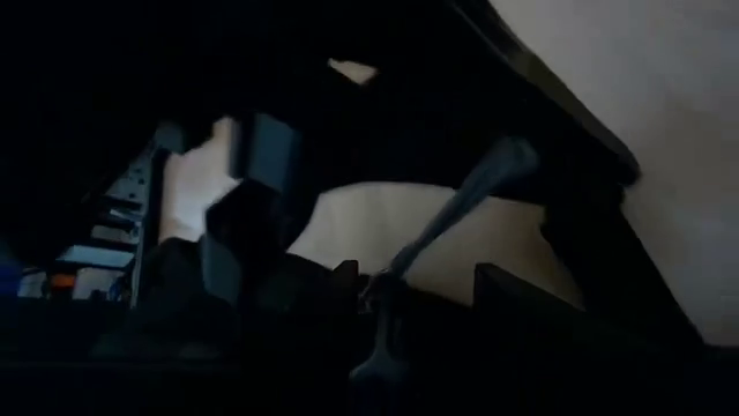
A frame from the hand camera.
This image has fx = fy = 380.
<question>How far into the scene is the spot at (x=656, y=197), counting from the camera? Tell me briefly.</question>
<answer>4.7 in.</answer>
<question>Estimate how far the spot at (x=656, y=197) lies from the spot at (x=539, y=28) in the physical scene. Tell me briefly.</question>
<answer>Straight line: 3.5 in.</answer>
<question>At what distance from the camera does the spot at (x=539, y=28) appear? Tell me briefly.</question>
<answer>The spot at (x=539, y=28) sits about 6.4 in away.</answer>
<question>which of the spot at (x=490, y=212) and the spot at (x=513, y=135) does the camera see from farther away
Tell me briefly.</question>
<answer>The more distant is the spot at (x=490, y=212).</answer>
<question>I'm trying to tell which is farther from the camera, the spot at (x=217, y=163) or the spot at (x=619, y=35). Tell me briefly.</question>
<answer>Looks like the spot at (x=217, y=163).</answer>
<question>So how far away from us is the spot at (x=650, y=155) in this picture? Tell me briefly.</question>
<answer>I'd say 4.9 in.</answer>
